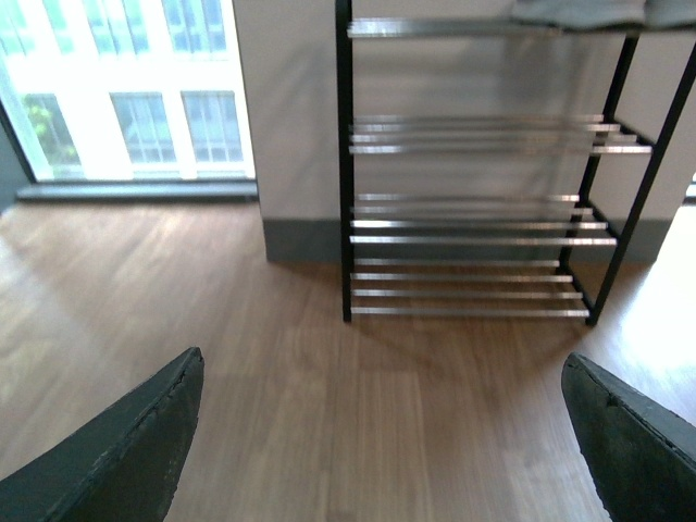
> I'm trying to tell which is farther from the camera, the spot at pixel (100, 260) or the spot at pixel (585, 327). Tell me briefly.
The spot at pixel (100, 260).
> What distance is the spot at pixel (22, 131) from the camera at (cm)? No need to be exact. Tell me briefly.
That's 145 centimetres.
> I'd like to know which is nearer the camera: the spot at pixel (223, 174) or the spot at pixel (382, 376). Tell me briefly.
It's the spot at pixel (382, 376).
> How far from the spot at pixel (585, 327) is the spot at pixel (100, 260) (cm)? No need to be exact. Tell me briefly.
I get 115 centimetres.
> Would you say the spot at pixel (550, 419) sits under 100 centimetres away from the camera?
Yes.
